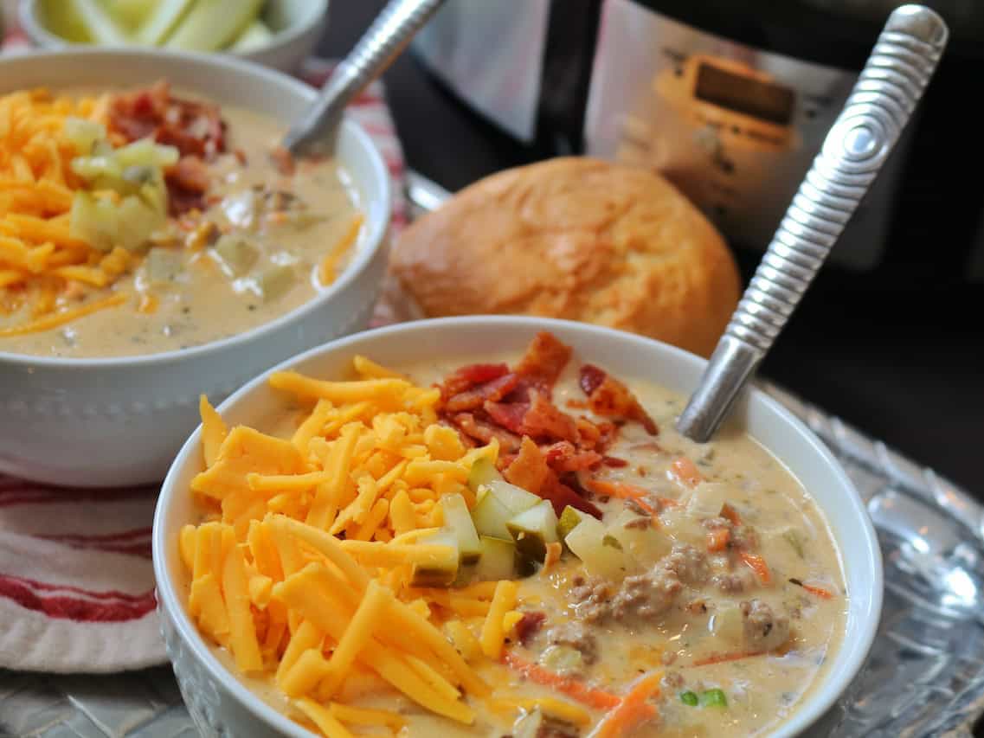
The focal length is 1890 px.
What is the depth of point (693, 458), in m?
0.36
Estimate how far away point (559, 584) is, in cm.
32.7
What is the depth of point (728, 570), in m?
0.33
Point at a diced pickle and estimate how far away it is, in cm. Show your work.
Location: (596, 549)
Endpoints: (576, 525), (621, 577)
Apparent size = √((621 - 576)² + (577 - 525)²) = 69 px
Real size ≈ 1.2 cm
Distance = focal length · real size / apparent size = 1890 · 1.2 / 69 = 32.9 cm
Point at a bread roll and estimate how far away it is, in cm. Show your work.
Location: (574, 253)
Endpoints: (401, 237), (736, 271)
Apparent size = √((736 - 401)² + (271 - 237)²) = 337 px
Real size ≈ 7.8 cm
Distance = focal length · real size / apparent size = 1890 · 7.8 / 337 = 43.7 cm
